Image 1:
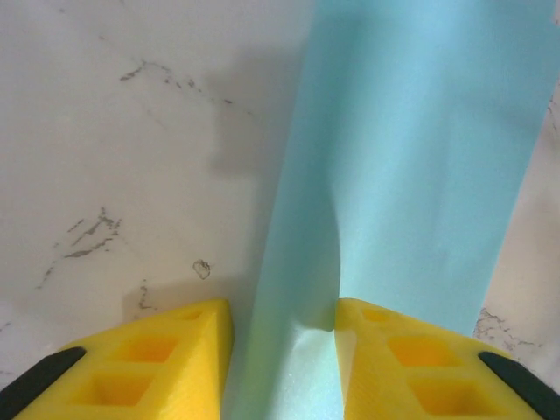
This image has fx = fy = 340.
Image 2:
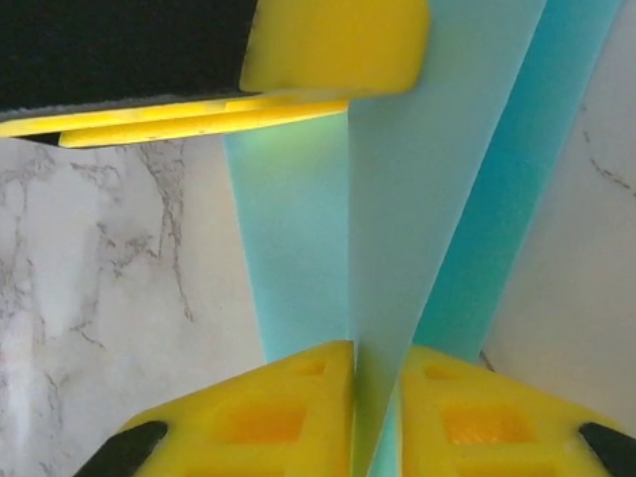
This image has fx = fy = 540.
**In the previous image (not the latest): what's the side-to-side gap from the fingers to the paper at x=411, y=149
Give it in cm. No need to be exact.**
Right by 4 cm.

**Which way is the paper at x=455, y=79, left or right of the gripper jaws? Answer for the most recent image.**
Right.

